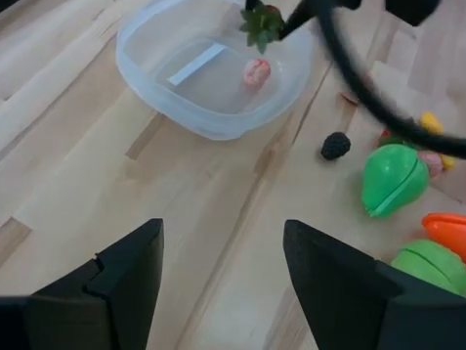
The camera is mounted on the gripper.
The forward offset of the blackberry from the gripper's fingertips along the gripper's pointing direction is 7 in.
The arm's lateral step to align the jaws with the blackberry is 5 in to the right.
